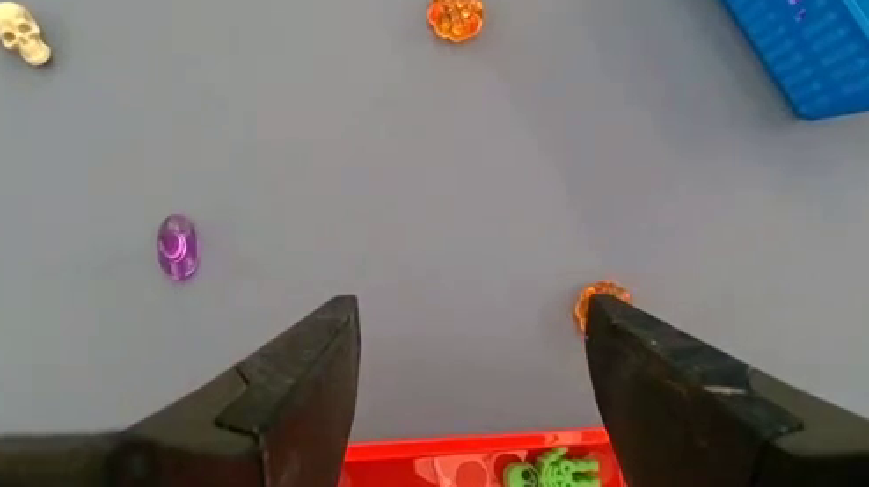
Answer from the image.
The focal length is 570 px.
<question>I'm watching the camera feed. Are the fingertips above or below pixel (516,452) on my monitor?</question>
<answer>The fingertips appear above pixel (516,452) in the shot.</answer>
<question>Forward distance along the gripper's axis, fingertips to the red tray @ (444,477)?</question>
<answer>The red tray @ (444,477) is 2.7 in ahead.</answer>
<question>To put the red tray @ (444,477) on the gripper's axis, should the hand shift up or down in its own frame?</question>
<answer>Shift down.</answer>
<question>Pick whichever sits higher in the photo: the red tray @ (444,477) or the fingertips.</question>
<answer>The fingertips are higher in the photo.</answer>
